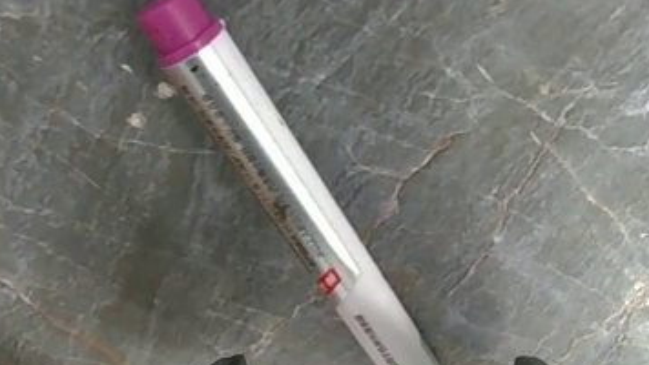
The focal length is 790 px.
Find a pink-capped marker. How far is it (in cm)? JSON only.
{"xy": [203, 62], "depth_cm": 11.6}
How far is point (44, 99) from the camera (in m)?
0.124
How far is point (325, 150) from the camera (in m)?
0.131
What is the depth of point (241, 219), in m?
0.139
